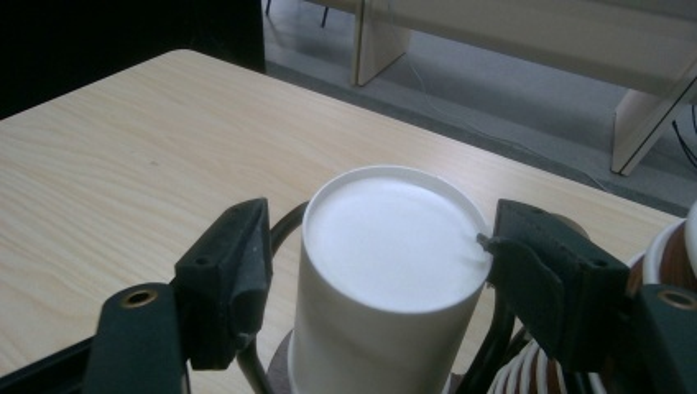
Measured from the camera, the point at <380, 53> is 1.83 m away.
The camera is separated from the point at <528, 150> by 1.51 m.
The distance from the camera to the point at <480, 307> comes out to 0.26 m.
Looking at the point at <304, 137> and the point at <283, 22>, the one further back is the point at <283, 22>.
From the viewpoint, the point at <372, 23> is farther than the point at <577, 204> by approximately 1.31 m.
